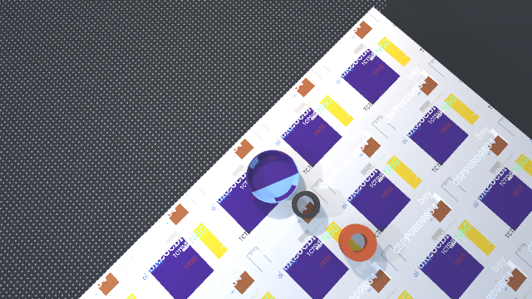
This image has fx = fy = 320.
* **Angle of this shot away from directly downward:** 9°
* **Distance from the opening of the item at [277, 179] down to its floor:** 1.4 cm
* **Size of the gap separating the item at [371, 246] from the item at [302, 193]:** 5.4 cm
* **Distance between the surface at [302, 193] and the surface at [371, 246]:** 14.4 cm
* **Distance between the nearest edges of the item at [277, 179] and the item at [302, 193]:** 0.6 cm
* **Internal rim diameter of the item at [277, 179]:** 9.0 cm
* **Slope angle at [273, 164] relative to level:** 0°
